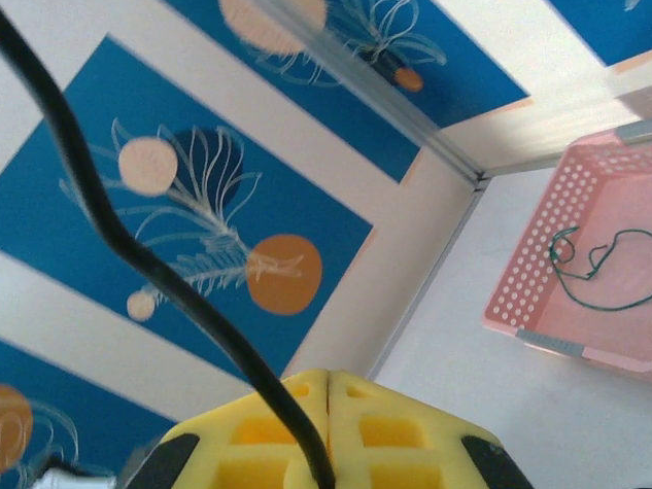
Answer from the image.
distance camera the point at (123, 457)
Answer in a sentence.
Relative to the camera, the point at (123, 457) sits at a depth of 738 mm.
distance camera the point at (169, 367)
Answer in a sentence.
Relative to the camera, the point at (169, 367) sits at a depth of 756 mm.
distance camera the point at (333, 241)
Answer in a sentence.
Relative to the camera, the point at (333, 241) sits at a depth of 844 mm.
distance camera the point at (256, 37)
Answer in a sentence.
Relative to the camera, the point at (256, 37) sits at a depth of 776 mm.
distance camera the point at (105, 103)
Answer in a sentence.
Relative to the camera, the point at (105, 103) sits at a depth of 705 mm.
